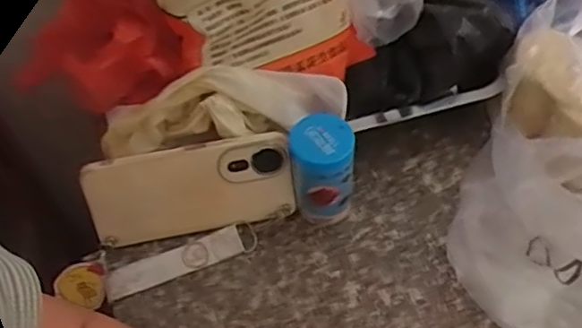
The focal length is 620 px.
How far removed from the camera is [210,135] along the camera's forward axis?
0.490m

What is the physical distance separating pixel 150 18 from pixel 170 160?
0.431 feet

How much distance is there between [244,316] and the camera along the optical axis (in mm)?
475

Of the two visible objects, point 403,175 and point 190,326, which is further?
point 403,175

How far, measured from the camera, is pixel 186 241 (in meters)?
0.517

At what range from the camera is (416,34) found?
522mm

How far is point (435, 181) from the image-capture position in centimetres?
53.7

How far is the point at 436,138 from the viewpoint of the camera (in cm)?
56.4

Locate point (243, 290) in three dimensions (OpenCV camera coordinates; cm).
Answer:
(-3.8, 10.1, 48.9)

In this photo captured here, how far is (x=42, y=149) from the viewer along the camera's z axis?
0.761 m

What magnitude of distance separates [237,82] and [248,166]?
6.7 cm

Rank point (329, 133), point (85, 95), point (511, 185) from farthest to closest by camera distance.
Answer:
point (85, 95), point (329, 133), point (511, 185)

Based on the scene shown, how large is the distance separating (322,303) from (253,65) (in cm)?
19.7

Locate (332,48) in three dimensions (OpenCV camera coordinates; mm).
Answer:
(34, -95, 510)

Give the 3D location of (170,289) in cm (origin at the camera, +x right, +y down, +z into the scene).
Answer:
(-9.6, 10.0, 49.1)

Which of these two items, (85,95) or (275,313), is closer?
(275,313)

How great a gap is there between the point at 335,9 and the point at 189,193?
19.0cm

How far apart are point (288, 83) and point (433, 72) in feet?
0.417

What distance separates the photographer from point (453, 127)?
0.566m

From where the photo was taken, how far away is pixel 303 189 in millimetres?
486

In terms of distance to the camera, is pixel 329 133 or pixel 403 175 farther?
pixel 403 175

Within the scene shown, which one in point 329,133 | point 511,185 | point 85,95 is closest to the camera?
point 511,185

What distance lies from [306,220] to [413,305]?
0.111 meters
